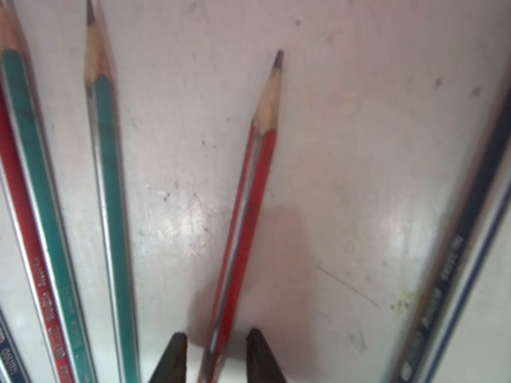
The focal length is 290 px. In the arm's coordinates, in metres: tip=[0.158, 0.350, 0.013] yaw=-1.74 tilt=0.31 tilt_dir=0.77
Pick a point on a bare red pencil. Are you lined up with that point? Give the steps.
Bare red pencil: pixel (249, 203)
Going straight down, the gripper lands at: (223, 342)
Error right in the picture ≈ 0.007 m
Error up in the picture ≈ 0.048 m
Picture right, in the arm's axes = (cos(yaw), sin(yaw)) = (cos(-1.74), sin(-1.74)) = (-0.168, -0.986)
Picture up, in the arm's axes = (-sin(yaw), cos(yaw)) = (0.986, -0.168)
Move = error right × picture right + error up × picture up = 0.007 × (-0.168, -0.986) + 0.048 × (0.986, -0.168) = (0.046, -0.015) m
Goal = tip + move = (0.158, 0.350) + (0.046, -0.015) = (0.204, 0.335) m
Distance to move = √(0.046² + (-0.015)²) = 0.048 m
Lined up (within 0.02 m)? 0.048 ≥ 0.02, so no
